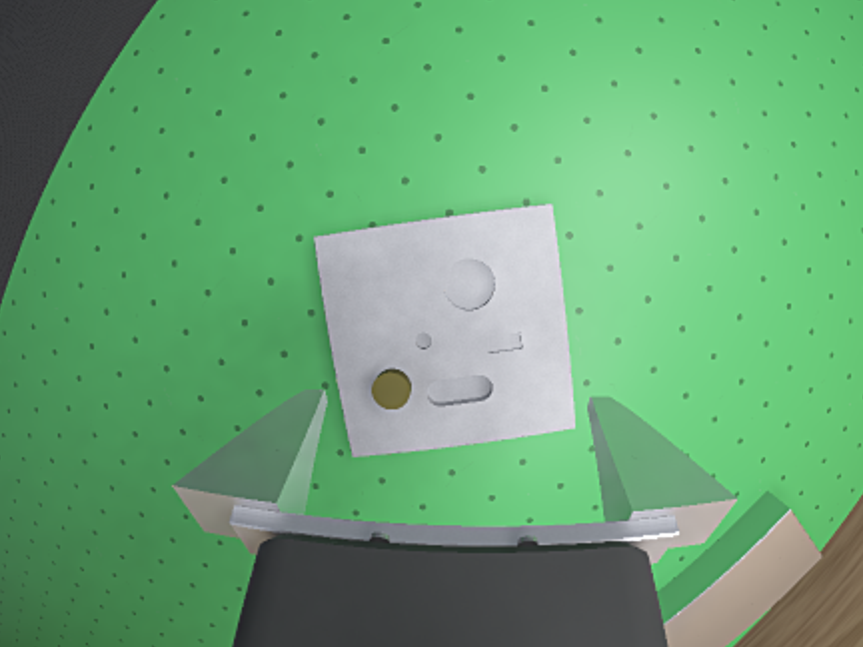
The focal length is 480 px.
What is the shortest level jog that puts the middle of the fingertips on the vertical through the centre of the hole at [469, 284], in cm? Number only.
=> 3.0
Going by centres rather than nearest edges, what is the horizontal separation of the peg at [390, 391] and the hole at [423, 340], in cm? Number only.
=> 3.2
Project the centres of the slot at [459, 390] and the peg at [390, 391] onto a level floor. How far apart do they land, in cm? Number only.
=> 3.7
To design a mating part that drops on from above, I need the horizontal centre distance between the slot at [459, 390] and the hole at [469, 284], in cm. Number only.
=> 6.0
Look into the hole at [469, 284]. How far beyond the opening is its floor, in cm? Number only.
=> 0.5
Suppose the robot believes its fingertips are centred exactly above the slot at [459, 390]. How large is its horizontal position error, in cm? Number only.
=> 3.0
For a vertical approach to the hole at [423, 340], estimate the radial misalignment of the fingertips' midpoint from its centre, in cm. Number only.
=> 1.7
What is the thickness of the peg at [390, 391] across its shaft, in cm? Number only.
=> 2.1
